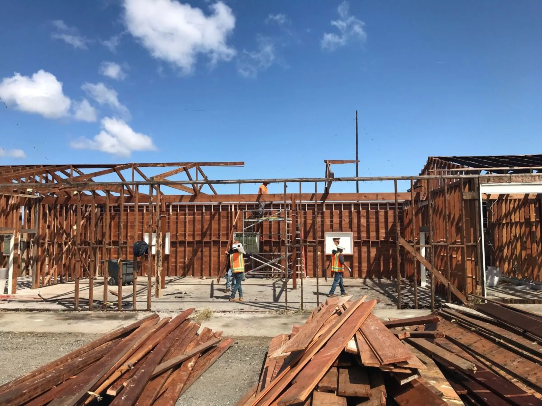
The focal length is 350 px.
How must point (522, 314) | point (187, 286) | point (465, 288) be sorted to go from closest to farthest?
point (522, 314) < point (465, 288) < point (187, 286)

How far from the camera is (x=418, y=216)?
13.6m

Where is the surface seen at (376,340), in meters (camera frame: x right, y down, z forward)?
(1.29, 1.68, 4.21)

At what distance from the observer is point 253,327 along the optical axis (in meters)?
7.65

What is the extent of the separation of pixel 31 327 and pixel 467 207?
11.4 metres

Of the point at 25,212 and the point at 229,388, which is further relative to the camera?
the point at 25,212

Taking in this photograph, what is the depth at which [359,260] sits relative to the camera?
16141mm

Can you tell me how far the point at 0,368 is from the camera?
552cm

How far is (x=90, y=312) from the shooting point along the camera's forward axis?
9156 millimetres

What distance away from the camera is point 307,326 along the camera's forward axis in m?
5.35

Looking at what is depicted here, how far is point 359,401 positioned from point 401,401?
424 mm

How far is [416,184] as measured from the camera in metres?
15.8

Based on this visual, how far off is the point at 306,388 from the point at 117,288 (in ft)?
35.4

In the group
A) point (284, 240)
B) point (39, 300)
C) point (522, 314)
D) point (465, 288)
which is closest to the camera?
point (522, 314)

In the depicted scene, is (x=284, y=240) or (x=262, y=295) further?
(x=284, y=240)

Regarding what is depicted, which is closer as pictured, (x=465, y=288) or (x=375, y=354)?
(x=375, y=354)

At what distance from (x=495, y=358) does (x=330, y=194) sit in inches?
388

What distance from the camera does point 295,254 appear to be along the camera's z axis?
12.3 metres

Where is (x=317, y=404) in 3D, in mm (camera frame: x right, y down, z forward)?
(468, 2015, 3451)

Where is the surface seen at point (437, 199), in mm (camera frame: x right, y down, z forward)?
(5441, -100, 11289)

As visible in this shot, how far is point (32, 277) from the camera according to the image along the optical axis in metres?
13.5

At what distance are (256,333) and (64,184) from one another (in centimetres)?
640

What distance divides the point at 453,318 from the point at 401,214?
946 cm
